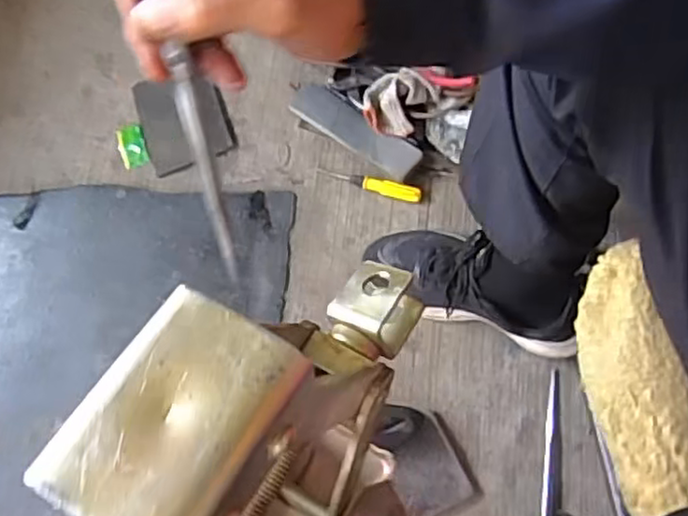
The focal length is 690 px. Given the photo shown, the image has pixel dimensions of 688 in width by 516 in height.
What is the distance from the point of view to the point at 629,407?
510 millimetres

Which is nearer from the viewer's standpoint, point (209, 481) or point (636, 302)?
point (209, 481)

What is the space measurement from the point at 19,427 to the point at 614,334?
63.7 cm

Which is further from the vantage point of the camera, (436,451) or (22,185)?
(22,185)

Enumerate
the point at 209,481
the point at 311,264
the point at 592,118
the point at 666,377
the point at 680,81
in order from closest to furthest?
1. the point at 209,481
2. the point at 680,81
3. the point at 592,118
4. the point at 666,377
5. the point at 311,264

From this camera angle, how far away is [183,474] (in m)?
0.153

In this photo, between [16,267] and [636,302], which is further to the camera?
[16,267]

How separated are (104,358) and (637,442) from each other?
57.9 cm

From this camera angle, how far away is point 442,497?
71.4cm

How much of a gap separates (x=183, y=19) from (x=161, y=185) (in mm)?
633

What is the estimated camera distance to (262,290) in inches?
32.43

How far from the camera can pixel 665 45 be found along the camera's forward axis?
35.7 cm

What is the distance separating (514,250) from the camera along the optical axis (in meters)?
0.638

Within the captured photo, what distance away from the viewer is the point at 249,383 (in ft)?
0.540

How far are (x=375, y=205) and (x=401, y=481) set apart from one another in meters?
0.331

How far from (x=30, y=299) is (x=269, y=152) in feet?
1.160

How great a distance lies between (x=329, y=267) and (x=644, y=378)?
1.336 ft

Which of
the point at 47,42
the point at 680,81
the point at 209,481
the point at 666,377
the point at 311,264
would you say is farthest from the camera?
the point at 47,42

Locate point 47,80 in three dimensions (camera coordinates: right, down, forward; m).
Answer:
(-0.416, -0.248, 0.945)

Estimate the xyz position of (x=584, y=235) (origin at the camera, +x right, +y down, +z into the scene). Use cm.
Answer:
(19.9, -1.9, 57.8)

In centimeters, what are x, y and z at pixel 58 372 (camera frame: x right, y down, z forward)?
(-33.9, 13.6, 80.0)

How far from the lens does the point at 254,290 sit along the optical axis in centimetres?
82.4

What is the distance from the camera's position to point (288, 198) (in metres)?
0.867
